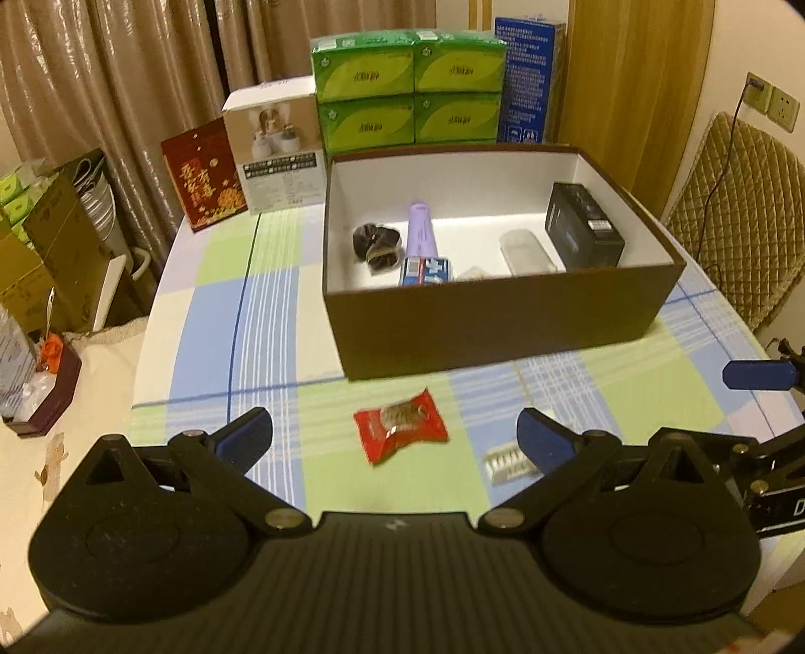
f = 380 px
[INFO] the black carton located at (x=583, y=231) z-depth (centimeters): 37.6
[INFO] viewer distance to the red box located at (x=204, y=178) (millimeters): 468
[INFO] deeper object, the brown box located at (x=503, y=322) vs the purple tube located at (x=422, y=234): purple tube
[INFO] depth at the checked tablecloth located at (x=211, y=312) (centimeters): 41.6
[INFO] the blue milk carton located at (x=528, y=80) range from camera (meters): 0.449
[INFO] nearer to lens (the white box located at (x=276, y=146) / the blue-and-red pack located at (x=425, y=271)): blue-and-red pack
